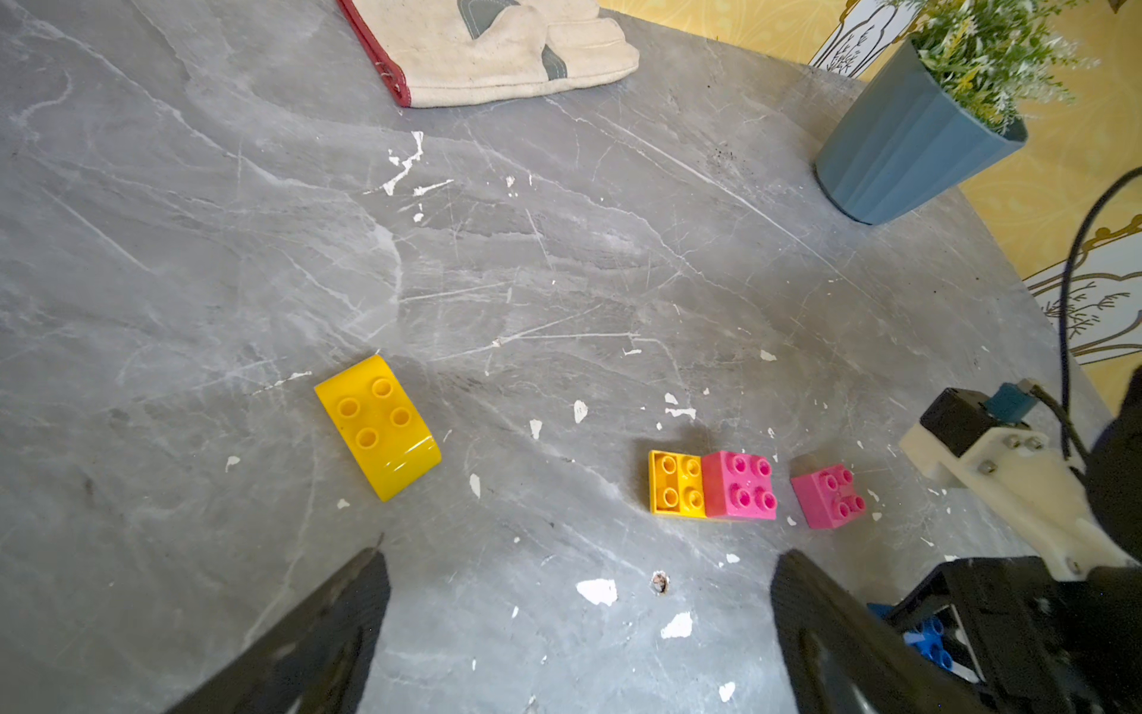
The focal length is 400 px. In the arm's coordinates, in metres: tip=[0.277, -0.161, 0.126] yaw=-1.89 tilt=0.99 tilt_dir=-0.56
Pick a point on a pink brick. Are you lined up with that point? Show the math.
Pink brick: at (735, 474)
Going straight down, the gripper lands at: (490, 570)
Error right in the picture ≈ 0.120 m
Error up in the picture ≈ 0.043 m
Picture right, in the arm's axes = (cos(yaw), sin(yaw)) = (cos(-1.89), sin(-1.89)) = (-0.314, -0.949)
Picture up, in the arm's axes = (-sin(yaw), cos(yaw)) = (0.949, -0.314)
Move = error right * picture right + error up * picture up = 0.120 * (-0.314, -0.949) + 0.043 * (0.949, -0.314) = (0.003, -0.127) m
Target = tip + move = (0.277, -0.161) + (0.003, -0.127) = (0.280, -0.288) m
Length of the move = sqrt(0.003^2 + (-0.127)^2) = 0.127 m
Lined up (within 0.02 m)? 0.127 >= 0.02, so no
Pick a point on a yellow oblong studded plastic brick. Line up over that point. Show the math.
Yellow oblong studded plastic brick: at (386, 435)
Going straight down, the gripper lands at: (490, 570)
Error right in the picture ≈ -0.057 m
Error up in the picture ≈ 0.052 m
Picture right, in the arm's axes = (cos(yaw), sin(yaw)) = (cos(-1.89), sin(-1.89)) = (-0.314, -0.949)
Picture up, in the arm's axes = (-sin(yaw), cos(yaw)) = (0.949, -0.314)
Move = error right * picture right + error up * picture up = -0.057 * (-0.314, -0.949) + 0.052 * (0.949, -0.314) = (0.067, 0.038) m
Target = tip + move = (0.277, -0.161) + (0.067, 0.038) = (0.344, -0.123) m
Length of the move = sqrt(0.067^2 + 0.038^2) = 0.077 m
Lined up before moving (within 0.02 m)? 0.077 >= 0.02, so no
